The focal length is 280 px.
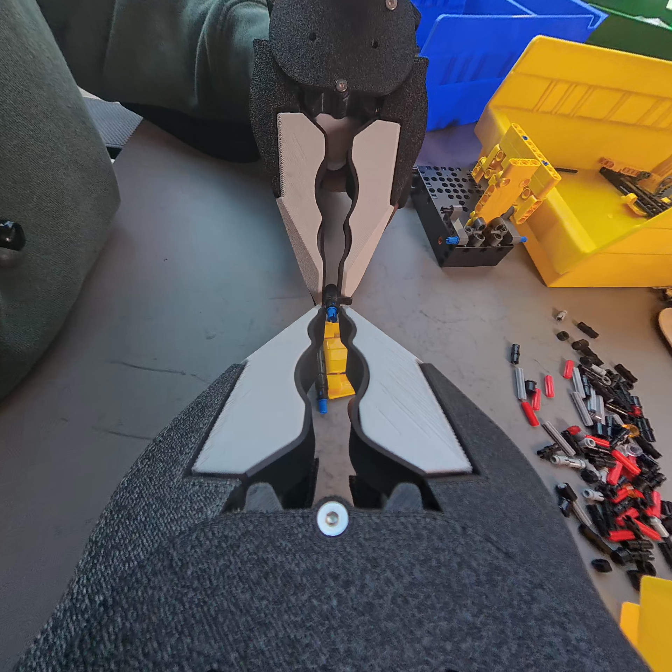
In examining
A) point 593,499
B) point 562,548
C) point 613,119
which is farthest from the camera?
point 613,119

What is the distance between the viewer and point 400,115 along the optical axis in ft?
0.484

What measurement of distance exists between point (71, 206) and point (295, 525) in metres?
0.209

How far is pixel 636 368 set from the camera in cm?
22.8

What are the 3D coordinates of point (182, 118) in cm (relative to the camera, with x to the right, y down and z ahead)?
(-14.2, -20.2, 26.2)

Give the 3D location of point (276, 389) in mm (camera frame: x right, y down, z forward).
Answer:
(-18, 16, 85)

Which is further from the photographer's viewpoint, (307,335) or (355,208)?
(355,208)

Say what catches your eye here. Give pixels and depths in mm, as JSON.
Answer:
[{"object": "yellow bin", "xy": [581, 109], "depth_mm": 302}, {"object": "yellow brick assembly", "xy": [336, 360], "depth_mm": 180}, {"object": "black connector", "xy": [330, 296], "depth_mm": 161}, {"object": "blue bin", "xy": [473, 54], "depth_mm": 277}, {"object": "dark green sleeve", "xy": [163, 54], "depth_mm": 223}]

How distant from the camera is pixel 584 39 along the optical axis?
1.118 feet

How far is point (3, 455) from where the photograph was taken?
13.7 cm

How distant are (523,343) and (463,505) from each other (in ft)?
0.676

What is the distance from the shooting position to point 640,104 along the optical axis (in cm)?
30.6

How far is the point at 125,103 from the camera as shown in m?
0.266

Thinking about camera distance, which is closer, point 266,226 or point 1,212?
point 1,212

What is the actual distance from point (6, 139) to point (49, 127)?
0.074 feet

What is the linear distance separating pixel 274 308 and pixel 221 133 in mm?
188

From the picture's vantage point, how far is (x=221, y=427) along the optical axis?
73 mm

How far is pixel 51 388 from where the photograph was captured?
6.06 inches
